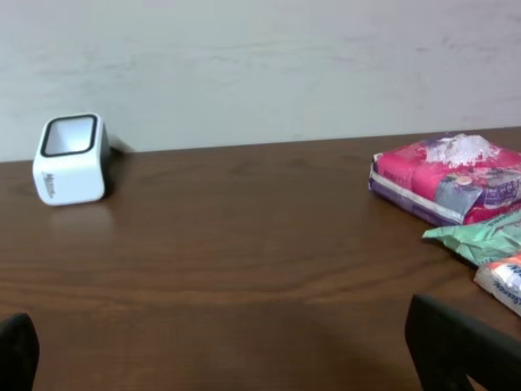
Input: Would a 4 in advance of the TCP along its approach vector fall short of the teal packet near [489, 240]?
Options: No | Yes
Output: Yes
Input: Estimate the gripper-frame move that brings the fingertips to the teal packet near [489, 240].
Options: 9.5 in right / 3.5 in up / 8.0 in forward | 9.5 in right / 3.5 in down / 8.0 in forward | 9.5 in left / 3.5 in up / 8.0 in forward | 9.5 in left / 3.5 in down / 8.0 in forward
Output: 9.5 in right / 3.5 in down / 8.0 in forward
